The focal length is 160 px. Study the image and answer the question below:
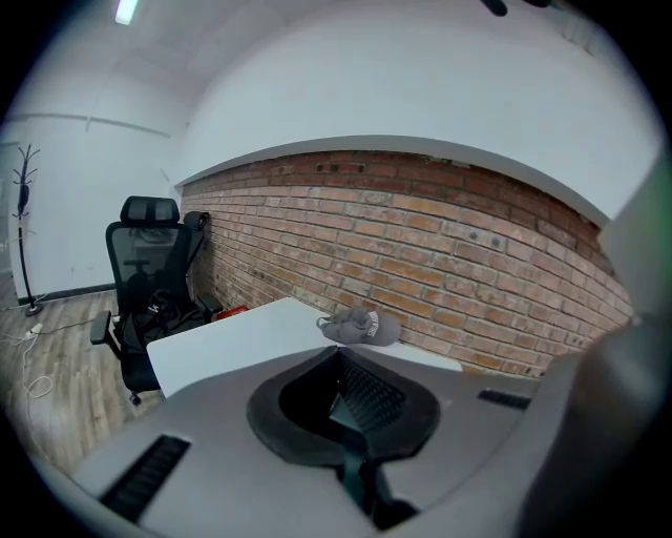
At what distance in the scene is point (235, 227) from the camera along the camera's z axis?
37.69 inches

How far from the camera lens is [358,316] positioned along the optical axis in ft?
1.726

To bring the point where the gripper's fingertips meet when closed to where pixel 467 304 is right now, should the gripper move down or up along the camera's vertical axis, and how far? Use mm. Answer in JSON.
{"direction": "down", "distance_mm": 68}

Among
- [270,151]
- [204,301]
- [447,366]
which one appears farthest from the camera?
[204,301]

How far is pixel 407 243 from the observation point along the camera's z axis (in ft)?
1.723

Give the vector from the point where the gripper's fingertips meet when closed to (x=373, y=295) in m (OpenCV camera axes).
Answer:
(0.136, 0.049, 0.488)

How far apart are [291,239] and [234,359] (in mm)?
561

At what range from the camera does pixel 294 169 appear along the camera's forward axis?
701 millimetres

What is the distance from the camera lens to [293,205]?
72.3 centimetres

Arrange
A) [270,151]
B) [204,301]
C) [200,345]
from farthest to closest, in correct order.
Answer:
1. [204,301]
2. [270,151]
3. [200,345]

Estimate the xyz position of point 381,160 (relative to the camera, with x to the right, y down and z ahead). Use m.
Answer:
(0.176, -0.418, 0.526)

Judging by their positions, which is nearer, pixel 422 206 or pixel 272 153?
pixel 422 206

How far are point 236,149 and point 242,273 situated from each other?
2.521 feet

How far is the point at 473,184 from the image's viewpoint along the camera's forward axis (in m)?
0.401

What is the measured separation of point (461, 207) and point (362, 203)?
0.355m

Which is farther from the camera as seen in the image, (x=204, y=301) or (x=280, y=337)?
(x=204, y=301)

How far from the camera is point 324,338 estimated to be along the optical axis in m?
0.516

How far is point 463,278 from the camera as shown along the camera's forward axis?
0.453 meters

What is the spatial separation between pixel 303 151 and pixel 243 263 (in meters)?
0.747

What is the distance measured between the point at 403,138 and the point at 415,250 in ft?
1.198

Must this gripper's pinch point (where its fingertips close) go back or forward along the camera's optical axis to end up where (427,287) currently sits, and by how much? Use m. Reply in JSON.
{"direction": "forward", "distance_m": 0.398}

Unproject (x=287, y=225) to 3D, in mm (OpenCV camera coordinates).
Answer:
(-240, -217, 750)

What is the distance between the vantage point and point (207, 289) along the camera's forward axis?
4.165ft

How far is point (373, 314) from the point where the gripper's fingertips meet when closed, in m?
0.428

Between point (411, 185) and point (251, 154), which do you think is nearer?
point (411, 185)

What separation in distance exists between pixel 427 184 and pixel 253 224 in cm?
90.4

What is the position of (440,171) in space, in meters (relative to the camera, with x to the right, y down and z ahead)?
(0.365, -0.341, 0.444)
